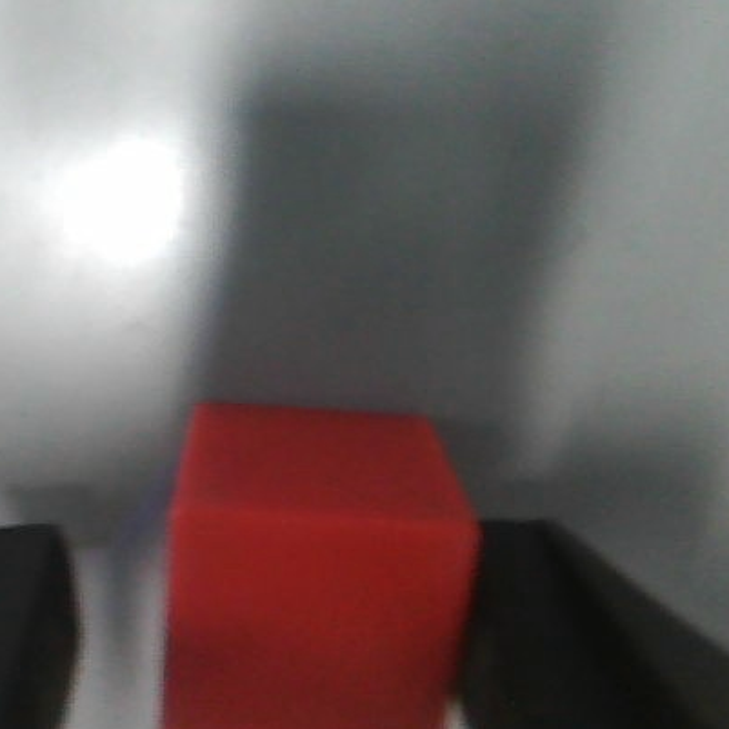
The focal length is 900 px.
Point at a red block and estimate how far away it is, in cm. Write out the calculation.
Location: (328, 529)
Opposite edges: (169, 580), (468, 601)
Size in pixels = √((468 - 169)² + (601 - 580)²) = 300 px
Actual size ≈ 3.4 cm
Distance = focal length × actual size / size in pixels = 900 × 3.4 / 300 = 10.2 cm
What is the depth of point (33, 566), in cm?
10.2
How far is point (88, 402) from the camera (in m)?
0.136
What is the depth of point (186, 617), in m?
0.104
